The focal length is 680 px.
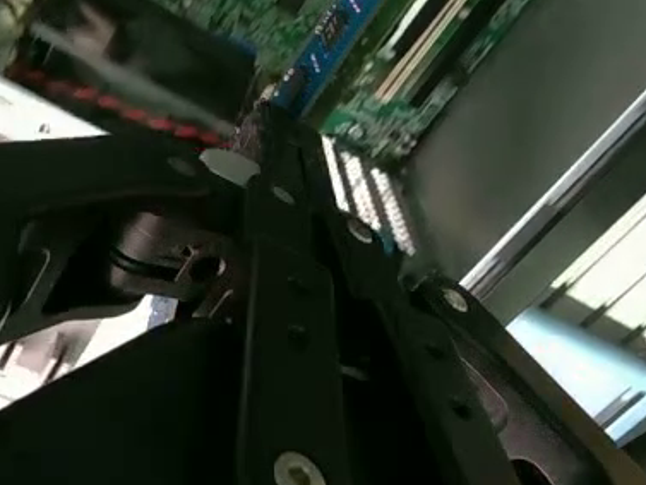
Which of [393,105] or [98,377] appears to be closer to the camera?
[98,377]

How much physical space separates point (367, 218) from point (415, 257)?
3.1 cm

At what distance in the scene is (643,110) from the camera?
25.0 centimetres

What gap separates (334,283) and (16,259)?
55 millimetres

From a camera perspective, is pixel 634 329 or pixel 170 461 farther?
pixel 634 329

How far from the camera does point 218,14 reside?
362mm

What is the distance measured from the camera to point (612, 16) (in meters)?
0.32

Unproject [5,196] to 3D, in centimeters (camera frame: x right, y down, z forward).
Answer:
(-4.2, -0.6, 8.4)

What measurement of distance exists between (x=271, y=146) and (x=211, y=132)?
10.4cm

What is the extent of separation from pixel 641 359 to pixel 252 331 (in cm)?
52.7

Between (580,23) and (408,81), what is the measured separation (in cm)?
9.4

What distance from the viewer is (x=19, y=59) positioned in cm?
22.7

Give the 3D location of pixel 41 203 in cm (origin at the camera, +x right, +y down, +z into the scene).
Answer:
(-3.8, -0.5, 8.7)

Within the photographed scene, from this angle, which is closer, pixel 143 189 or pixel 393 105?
pixel 143 189

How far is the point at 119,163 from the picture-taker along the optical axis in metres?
0.10

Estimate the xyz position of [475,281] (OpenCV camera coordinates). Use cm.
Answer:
(6.1, 1.5, 28.6)

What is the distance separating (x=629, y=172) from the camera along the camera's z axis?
0.26m

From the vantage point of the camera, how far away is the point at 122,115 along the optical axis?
0.764 feet

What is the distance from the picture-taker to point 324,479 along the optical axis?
2.73 inches

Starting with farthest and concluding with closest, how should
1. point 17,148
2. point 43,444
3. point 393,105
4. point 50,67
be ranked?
point 393,105 → point 50,67 → point 17,148 → point 43,444

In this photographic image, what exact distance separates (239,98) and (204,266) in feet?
0.58

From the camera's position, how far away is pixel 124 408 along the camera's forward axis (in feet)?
0.24

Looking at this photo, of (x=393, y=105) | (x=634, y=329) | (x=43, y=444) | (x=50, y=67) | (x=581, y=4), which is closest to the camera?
(x=43, y=444)
